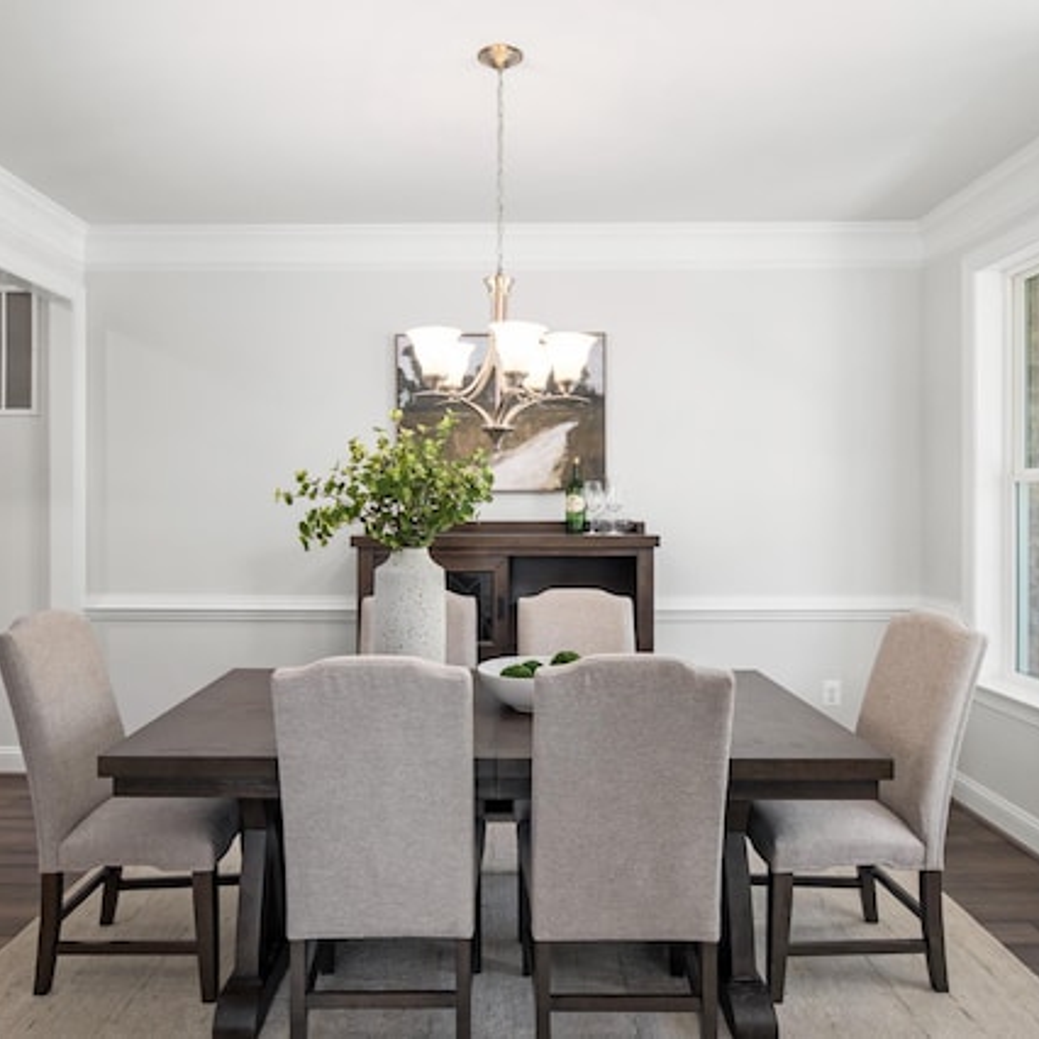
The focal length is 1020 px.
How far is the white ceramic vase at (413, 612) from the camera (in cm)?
271.3
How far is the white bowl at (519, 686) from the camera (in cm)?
257.6
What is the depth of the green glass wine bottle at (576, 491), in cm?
443.4
